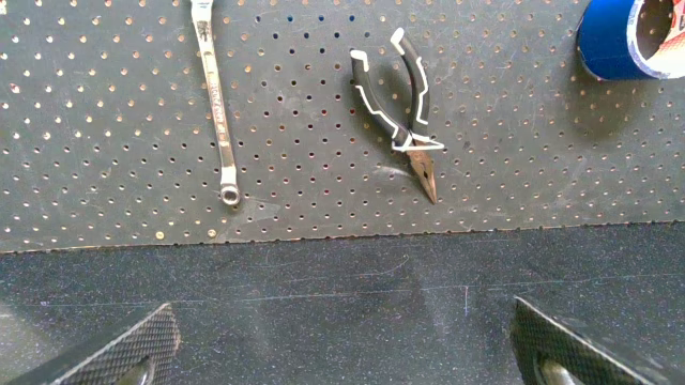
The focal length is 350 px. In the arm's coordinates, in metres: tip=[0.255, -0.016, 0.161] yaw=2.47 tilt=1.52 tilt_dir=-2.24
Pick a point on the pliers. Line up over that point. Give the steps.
Pliers: at (420, 101)
Where the gripper would land: below the picture
Gap right in the picture ≈ 0.057 m
Gap up in the picture ≈ 0.235 m
Picture right, in the arm's axes = (cos(yaw), sin(yaw)) = (cos(2.47), sin(2.47)) = (-0.783, 0.622)
Picture up, in the arm's axes = (-sin(yaw), cos(yaw)) = (-0.622, -0.783)
Move = gap right · picture right + gap up · picture up = 0.057 · (-0.783, 0.622) + 0.235 · (-0.622, -0.783) = (-0.191, -0.149) m
Goal = tip + move = (0.255, -0.016) + (-0.191, -0.149) = (0.064, -0.165) m
Length of the move = √((-0.191)² + (-0.149)²) = 0.242 m
Lined up before the move (within 0.02 m)? 0.242 ≥ 0.02, so no
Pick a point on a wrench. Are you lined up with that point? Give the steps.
Wrench: at (216, 102)
Where the gripper would land: below the picture
Gap right in the picture ≈ -0.117 m
Gap up in the picture ≈ 0.225 m
Picture right, in the arm's axes = (cos(yaw), sin(yaw)) = (cos(2.47), sin(2.47)) = (-0.783, 0.622)
Picture up, in the arm's axes = (-sin(yaw), cos(yaw)) = (-0.622, -0.783)
Move = gap right · picture right + gap up · picture up = -0.117 · (-0.783, 0.622) + 0.225 · (-0.622, -0.783) = (-0.048, -0.249) m
Goal = tip + move = (0.255, -0.016) + (-0.048, -0.249) = (0.207, -0.265) m
Length of the move = √((-0.048)² + (-0.249)²) = 0.254 m
Lined up (within 0.02 m)? 0.254 ≥ 0.02, so no
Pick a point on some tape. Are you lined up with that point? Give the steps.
Tape: at (626, 37)
Where the gripper would land: below the picture
Gap right in the picture ≈ 0.211 m
Gap up in the picture ≈ 0.243 m
Picture right, in the arm's axes = (cos(yaw), sin(yaw)) = (cos(2.47), sin(2.47)) = (-0.783, 0.622)
Picture up, in the arm's axes = (-sin(yaw), cos(yaw)) = (-0.622, -0.783)
Move = gap right · picture right + gap up · picture up = 0.211 · (-0.783, 0.622) + 0.243 · (-0.622, -0.783) = (-0.316, -0.059) m
Goal = tip + move = (0.255, -0.016) + (-0.316, -0.059) = (-0.061, -0.075) m
Length of the move = √((-0.316)² + (-0.059)²) = 0.321 m
Lined up (within 0.02 m)? 0.321 ≥ 0.02, so no
